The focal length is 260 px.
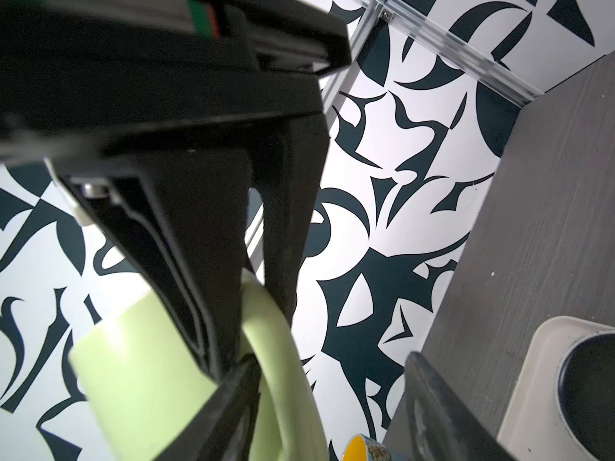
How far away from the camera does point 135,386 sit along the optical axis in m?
0.10

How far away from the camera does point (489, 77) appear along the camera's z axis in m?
0.57

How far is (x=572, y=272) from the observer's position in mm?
291

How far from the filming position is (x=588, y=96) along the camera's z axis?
1.251ft

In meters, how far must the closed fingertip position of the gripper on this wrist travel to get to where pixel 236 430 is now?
0.03

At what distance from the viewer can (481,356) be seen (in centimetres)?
36.8

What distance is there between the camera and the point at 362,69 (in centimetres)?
59.3

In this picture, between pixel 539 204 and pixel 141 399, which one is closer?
pixel 141 399

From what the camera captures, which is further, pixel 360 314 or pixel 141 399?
pixel 360 314

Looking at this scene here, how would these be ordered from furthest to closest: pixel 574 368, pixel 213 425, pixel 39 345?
pixel 39 345 → pixel 574 368 → pixel 213 425

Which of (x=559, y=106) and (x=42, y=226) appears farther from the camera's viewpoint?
(x=42, y=226)

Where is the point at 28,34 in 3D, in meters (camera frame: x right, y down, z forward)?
(-0.040, -0.026, 0.040)

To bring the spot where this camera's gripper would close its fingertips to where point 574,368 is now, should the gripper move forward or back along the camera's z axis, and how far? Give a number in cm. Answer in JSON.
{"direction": "forward", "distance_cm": 7.7}

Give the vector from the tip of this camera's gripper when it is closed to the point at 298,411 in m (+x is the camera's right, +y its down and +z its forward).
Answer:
(-0.010, 0.008, -0.009)

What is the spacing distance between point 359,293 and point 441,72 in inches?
21.23

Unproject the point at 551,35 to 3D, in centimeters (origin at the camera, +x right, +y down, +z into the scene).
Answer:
(48.4, -36.2, 45.4)

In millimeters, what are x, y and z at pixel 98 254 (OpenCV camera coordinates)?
(-408, 42, 549)

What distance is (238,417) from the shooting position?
0.08 meters

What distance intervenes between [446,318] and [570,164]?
31.2 cm

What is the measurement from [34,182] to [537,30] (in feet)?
3.41

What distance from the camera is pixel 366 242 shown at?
1.870 feet

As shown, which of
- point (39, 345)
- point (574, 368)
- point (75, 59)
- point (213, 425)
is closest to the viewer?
point (75, 59)

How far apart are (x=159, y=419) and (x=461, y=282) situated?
0.53 meters

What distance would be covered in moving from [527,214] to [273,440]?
1.627ft

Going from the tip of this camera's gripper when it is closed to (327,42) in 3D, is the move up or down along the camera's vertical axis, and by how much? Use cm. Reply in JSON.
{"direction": "up", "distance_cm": 9.9}

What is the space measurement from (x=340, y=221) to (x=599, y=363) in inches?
17.44

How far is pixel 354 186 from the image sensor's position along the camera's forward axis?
578 mm
